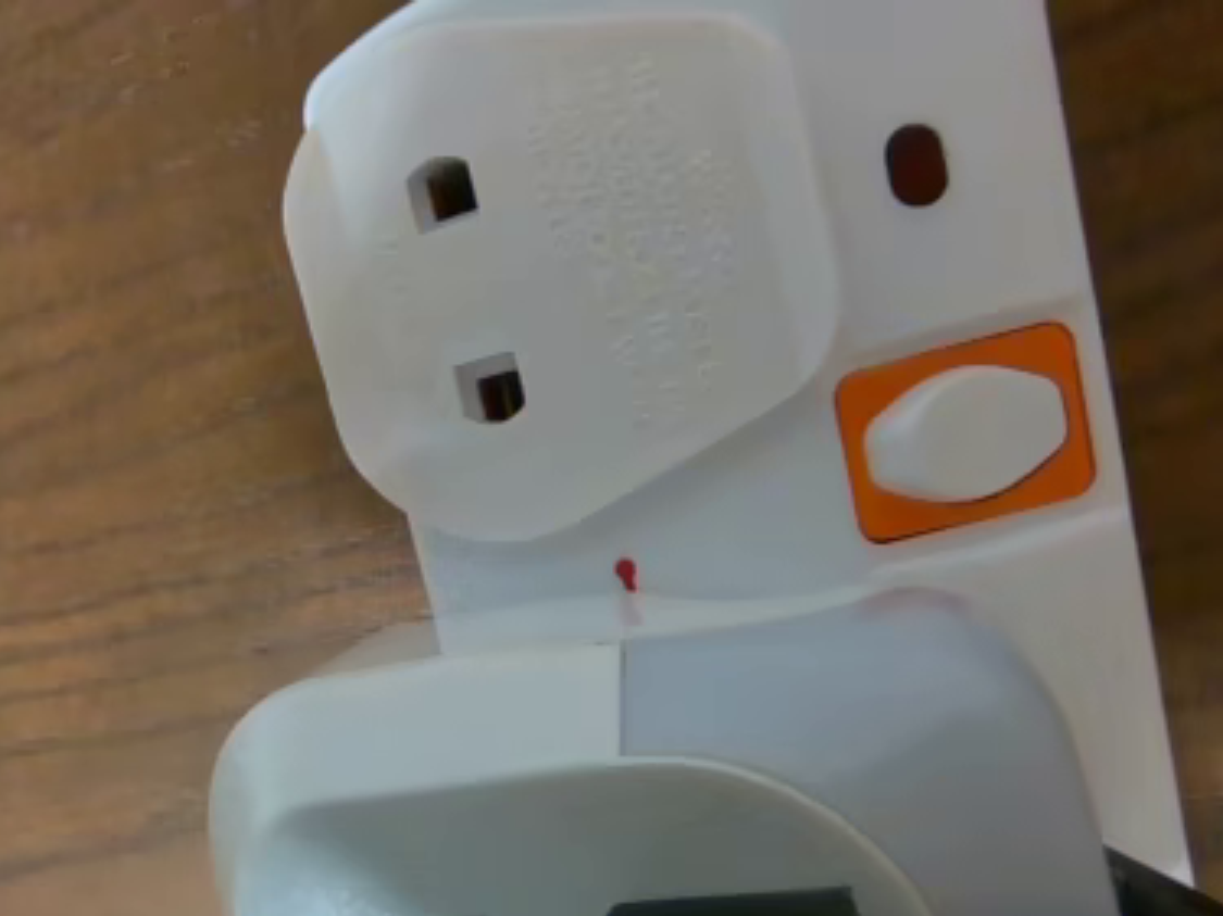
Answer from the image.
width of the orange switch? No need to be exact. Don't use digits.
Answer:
Two centimetres
